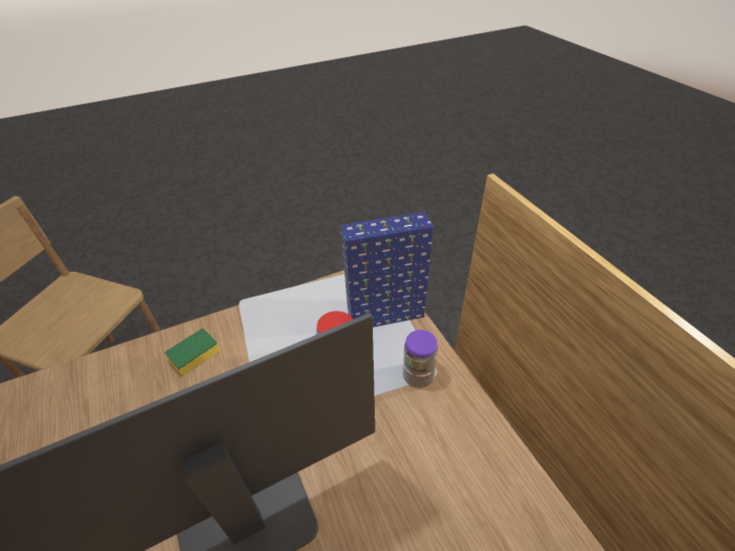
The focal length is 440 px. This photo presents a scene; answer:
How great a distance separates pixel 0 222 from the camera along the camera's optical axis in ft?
5.318

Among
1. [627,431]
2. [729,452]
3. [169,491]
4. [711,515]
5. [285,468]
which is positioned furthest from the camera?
[627,431]

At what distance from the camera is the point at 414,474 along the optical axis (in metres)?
0.824

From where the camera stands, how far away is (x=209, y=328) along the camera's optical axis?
109.1 cm

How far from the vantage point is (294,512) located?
0.771 metres

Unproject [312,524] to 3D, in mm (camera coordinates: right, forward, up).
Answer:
(-94, 757, -427)

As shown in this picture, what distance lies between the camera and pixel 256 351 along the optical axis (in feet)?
3.402

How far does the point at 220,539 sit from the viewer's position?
744 mm

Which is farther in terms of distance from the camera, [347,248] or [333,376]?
[347,248]

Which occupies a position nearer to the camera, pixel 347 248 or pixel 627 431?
pixel 347 248

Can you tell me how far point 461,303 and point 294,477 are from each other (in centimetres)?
168.7

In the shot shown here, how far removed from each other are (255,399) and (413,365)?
0.412m

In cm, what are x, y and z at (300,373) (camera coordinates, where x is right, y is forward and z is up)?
(-8.7, 57.5, -12.7)

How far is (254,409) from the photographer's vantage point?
0.575 metres

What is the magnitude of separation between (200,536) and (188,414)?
366 millimetres

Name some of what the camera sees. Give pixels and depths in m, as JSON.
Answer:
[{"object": "monitor", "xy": [193, 435], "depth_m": 0.549}, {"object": "jar", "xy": [420, 358], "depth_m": 0.884}, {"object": "box", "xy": [387, 267], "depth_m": 0.953}, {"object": "sponge", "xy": [192, 352], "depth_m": 0.998}]

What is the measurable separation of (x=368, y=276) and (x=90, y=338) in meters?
1.277

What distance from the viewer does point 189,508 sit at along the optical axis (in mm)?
651
